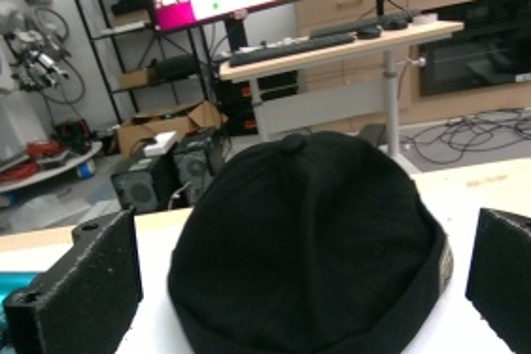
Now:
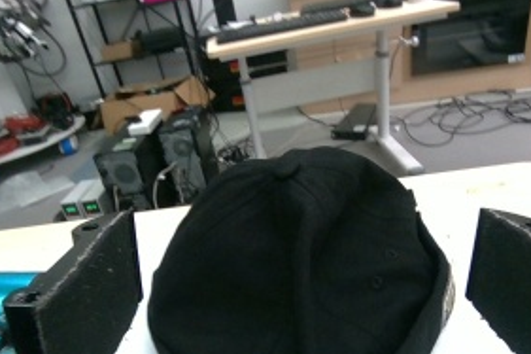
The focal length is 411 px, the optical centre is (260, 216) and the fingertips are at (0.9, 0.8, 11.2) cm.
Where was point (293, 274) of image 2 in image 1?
[300, 233]
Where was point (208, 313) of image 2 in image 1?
[223, 275]
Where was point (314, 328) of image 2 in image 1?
[319, 280]
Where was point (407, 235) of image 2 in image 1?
[406, 209]
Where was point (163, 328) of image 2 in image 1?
[182, 291]
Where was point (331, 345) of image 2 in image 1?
[335, 298]
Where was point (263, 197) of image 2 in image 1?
[272, 171]
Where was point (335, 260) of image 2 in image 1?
[339, 229]
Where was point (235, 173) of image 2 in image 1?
[246, 153]
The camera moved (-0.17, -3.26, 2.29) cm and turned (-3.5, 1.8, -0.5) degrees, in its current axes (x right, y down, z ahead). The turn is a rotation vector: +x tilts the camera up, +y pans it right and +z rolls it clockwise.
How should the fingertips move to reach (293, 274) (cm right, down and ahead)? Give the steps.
In image 1: (300, 233)
Lens distortion: small
With the camera's turn undone = (300, 233) rotated by (3.5, -1.8, 0.5) degrees = (287, 208)
Disparity in y = 208 - 274 = -66 px
Pixels from centre = 208 - 216 = -8 px
Depth = (focal length · move down - pixels from centre · move ahead) / disparity = (411 · (-3.26) - (-8) · 2.29) / (-66) = (-1339.86 - (-18.32)) / (-66) = -1321.54 / (-66) = 20.0 cm
Right of the camera = (x - centre x) · depth / focal length = (293 - 260) · 20.0 / 411 = 1.6 cm
Down from the camera = (y - centre y) · depth / focal length = (274 - 216) · 20.0 / 411 = 2.8 cm
Offset = (right, down, depth) - fingertips = (1.6, 2.8, 20.0) - (0.9, 0.8, 11.2) = (0.7, 2.0, 8.8) cm
If I closed now, would that point be between the fingertips? no
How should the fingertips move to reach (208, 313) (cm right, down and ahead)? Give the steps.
In image 1: (223, 275)
Lens distortion: small
With the camera's turn undone = (223, 275) rotated by (3.5, -1.8, 0.5) degrees = (210, 249)
Disparity in y = 249 - 313 = -64 px
Pixels from centre = 249 - 216 = 33 px
Depth = (focal length · move down - pixels from centre · move ahead) / disparity = (411 · (-3.26) - 33 · 2.29) / (-64) = (-1339.86 - 75.57) / (-64) = -1415.43 / (-64) = 22.1 cm
Right of the camera = (x - centre x) · depth / focal length = (208 - 260) · 22.1 / 411 = -2.8 cm
Down from the camera = (y - centre y) · depth / focal length = (313 - 216) · 22.1 / 411 = 5.2 cm
Offset = (right, down, depth) - fingertips = (-2.8, 5.2, 22.1) - (0.9, 0.8, 11.2) = (-3.7, 4.4, 10.9) cm
If I closed now, would that point be between the fingertips? no
